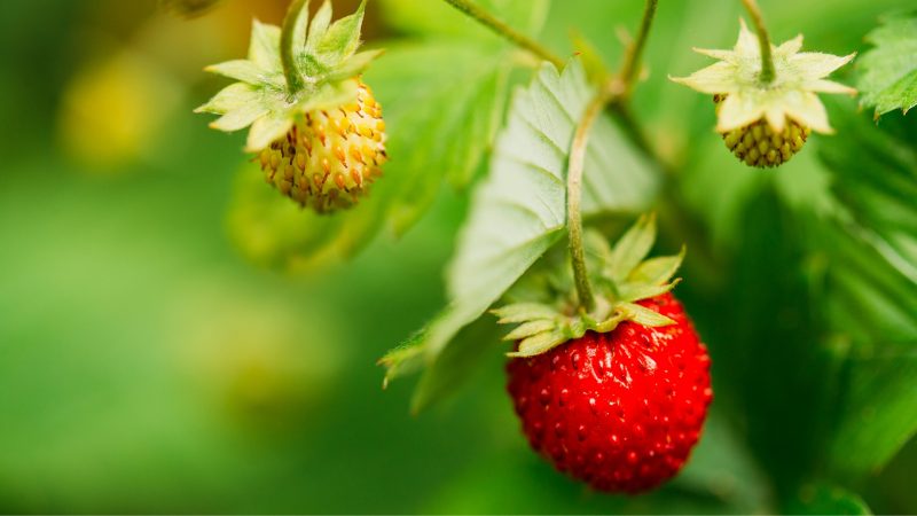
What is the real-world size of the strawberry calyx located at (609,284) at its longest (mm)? 13 millimetres
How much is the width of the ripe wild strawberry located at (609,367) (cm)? 1.3 centimetres
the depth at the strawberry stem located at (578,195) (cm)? 9.3 centimetres
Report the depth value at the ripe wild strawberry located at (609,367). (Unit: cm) 9.7 centimetres
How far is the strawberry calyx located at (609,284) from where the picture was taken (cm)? 9.9 centimetres
